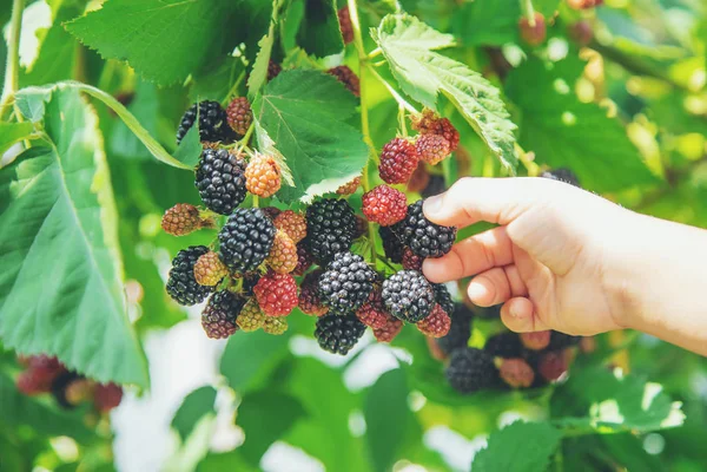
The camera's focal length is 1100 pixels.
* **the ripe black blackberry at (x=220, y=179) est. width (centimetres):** 2.2
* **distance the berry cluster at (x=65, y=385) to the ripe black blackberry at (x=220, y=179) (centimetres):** 29.0
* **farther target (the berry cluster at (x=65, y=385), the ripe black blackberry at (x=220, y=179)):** berry cluster
